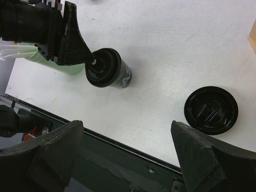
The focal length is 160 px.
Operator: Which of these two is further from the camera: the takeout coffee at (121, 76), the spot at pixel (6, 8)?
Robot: the takeout coffee at (121, 76)
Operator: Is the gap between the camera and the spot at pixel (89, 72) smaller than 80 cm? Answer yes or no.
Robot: yes
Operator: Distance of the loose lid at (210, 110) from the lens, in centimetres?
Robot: ~30.2 cm
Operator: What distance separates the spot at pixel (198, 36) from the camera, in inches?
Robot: ~14.4 in
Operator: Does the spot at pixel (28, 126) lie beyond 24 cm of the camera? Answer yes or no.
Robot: yes
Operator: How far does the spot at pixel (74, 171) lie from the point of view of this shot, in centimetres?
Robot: ~46.1 cm
